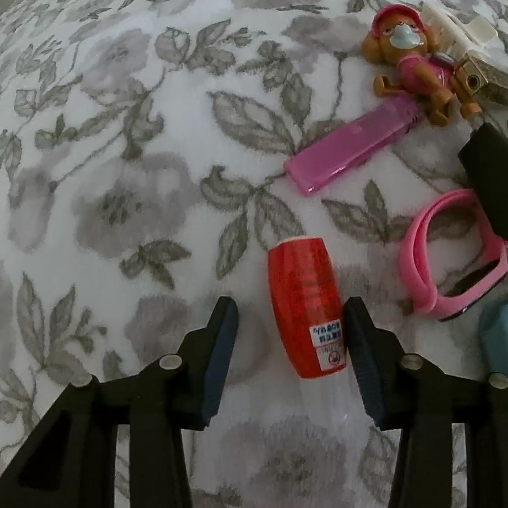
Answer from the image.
Tell me the width of the red glue tube in the real world.
approximately 2.4 cm
distance camera the red glue tube
approximately 10.5 cm
Farther one, the flowered cloth or the pink wristband?
the flowered cloth
